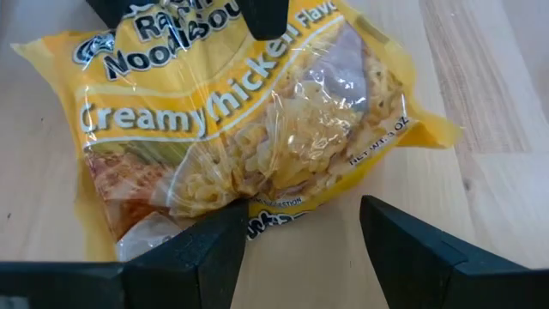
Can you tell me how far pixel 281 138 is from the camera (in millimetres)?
89

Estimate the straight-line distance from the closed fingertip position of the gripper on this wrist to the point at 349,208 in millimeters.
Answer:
23

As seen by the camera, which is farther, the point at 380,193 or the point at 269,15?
the point at 380,193

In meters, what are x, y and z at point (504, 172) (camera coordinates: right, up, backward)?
(0.102, -0.007, -0.122)

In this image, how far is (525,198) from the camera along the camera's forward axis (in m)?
0.118

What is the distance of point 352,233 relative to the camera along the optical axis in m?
0.114

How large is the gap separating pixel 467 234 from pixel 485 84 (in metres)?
0.079

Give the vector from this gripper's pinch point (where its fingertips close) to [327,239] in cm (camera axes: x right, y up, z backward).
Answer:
(1.0, -1.5, -0.4)

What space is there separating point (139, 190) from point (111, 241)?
0.152 feet

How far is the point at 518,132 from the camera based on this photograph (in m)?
0.130

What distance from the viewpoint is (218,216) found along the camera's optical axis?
0.276ft

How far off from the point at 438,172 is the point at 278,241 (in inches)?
3.05

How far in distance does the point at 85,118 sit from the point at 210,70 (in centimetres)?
4.1

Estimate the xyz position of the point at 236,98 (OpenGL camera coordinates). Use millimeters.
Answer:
(-13, 19, -90)

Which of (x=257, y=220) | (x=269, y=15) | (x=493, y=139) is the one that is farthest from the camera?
(x=493, y=139)

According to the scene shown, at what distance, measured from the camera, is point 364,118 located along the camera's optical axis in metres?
0.092

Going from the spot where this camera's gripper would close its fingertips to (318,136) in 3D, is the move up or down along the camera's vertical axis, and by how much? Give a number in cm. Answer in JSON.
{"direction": "up", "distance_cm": 2.6}

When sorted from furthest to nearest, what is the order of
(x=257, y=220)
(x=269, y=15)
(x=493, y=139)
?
1. (x=493, y=139)
2. (x=257, y=220)
3. (x=269, y=15)

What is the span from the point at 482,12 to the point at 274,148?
0.158 meters

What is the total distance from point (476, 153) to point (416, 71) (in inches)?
1.95

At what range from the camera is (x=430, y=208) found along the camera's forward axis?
11.7 centimetres

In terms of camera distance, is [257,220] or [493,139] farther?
[493,139]

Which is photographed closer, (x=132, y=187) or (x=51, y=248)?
(x=132, y=187)

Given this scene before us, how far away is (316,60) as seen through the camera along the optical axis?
92 mm

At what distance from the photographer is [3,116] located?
0.458 ft

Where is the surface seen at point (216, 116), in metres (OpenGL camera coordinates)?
(-0.019, 0.013, -0.088)

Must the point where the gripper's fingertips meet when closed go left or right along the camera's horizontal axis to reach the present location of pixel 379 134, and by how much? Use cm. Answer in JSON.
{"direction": "right", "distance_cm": 2.5}
